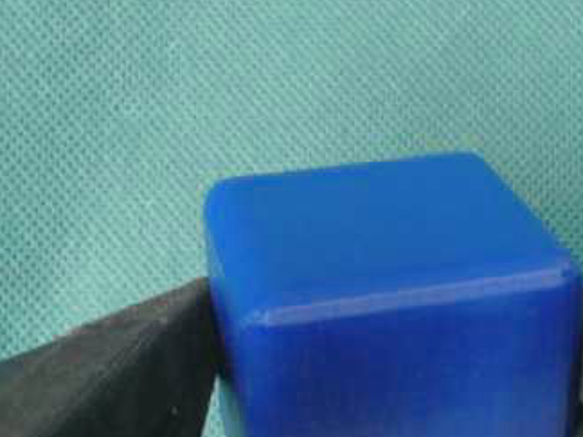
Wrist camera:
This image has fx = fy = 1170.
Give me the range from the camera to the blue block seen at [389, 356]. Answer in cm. About 11.9 centimeters.
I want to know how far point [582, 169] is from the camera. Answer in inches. Around 8.1 inches.
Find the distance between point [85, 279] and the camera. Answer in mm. Roughly 209 millimeters.
